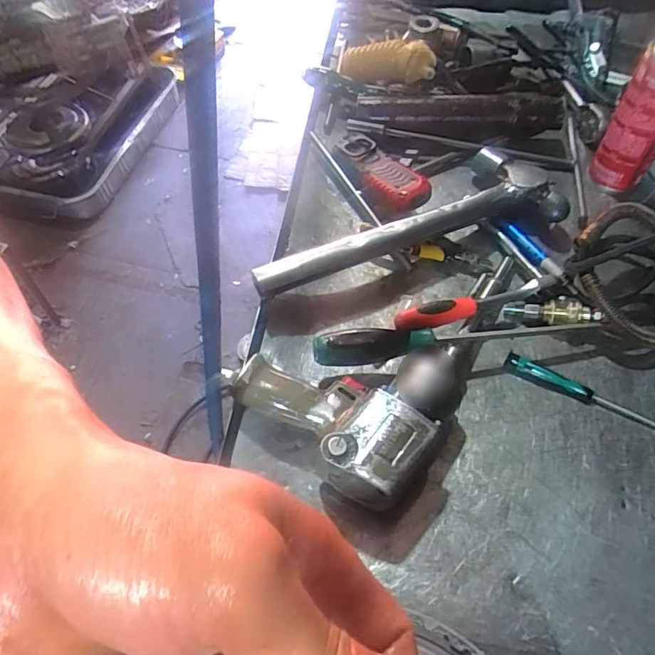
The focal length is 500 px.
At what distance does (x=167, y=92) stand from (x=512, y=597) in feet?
7.86

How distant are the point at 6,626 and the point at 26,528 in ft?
0.09

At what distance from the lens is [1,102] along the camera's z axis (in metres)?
1.61

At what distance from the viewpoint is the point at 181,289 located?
5.209ft

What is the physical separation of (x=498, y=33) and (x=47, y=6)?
1.40 metres

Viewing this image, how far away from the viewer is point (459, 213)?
56.2cm

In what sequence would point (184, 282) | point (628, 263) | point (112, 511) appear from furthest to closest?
1. point (184, 282)
2. point (628, 263)
3. point (112, 511)

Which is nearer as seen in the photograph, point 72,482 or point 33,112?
point 72,482

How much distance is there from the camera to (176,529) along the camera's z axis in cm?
12.8

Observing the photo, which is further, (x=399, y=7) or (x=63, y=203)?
(x=63, y=203)

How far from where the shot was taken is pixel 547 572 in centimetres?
39.9

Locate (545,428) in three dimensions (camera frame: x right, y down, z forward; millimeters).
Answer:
(208, 97, 477)

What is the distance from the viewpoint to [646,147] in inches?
23.10

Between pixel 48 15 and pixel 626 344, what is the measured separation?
182.8cm

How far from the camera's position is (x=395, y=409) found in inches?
16.35

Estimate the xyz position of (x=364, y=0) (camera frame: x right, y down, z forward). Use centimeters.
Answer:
(6.7, -58.4, 89.0)

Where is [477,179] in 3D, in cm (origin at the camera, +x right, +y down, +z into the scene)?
(19.4, -19.1, 64.5)

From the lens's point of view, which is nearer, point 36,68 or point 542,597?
point 542,597

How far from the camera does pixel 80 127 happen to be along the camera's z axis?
1747 mm

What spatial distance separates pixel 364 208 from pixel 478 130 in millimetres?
214

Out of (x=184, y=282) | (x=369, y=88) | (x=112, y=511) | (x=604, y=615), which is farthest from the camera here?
(x=184, y=282)

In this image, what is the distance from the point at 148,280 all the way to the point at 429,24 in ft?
3.81

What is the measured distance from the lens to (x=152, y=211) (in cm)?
173.7
